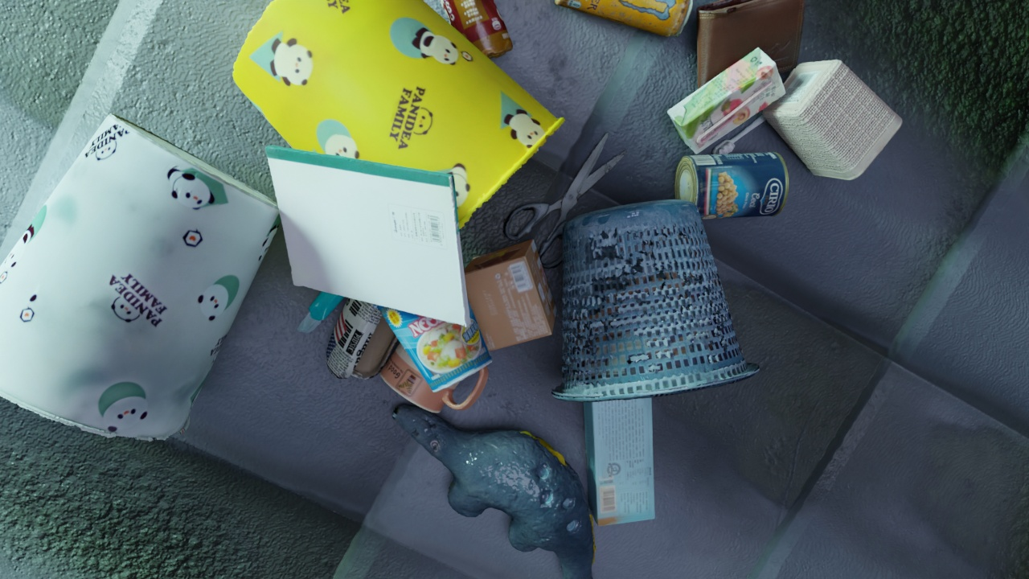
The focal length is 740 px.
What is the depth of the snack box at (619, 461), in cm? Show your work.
Opposite edges: (617, 400), (624, 523)
Physical size ≈ 15.3 cm
Size in pixels = √((624 - 617)² + (523 - 400)²) = 123 px
Distance from the camera = focal length × physical size / size in pixels = 740 × 15.3 / 123 = 92.0 cm
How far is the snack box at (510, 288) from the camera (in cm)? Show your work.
Opposite edges: (494, 252), (524, 342)
Physical size ≈ 10.8 cm
Size in pixels = √((524 - 494)² + (342 - 252)²) = 95 px
Distance from the camera = focal length × physical size / size in pixels = 740 × 10.8 / 95 = 84.1 cm
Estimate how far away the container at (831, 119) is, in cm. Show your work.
Opposite edges: (787, 77), (873, 161)
Physical size ≈ 13.8 cm
Size in pixels = √((873 - 787)² + (161 - 77)²) = 120 px
Distance from the camera = focal length × physical size / size in pixels = 740 × 13.8 / 120 = 85.1 cm
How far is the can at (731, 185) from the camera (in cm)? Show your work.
Opposite edges: (674, 188), (789, 183)
Physical size ≈ 13.5 cm
Size in pixels = √((789 - 674)² + (188 - 183)²) = 115 px
Distance from the camera = focal length × physical size / size in pixels = 740 × 13.5 / 115 = 86.9 cm
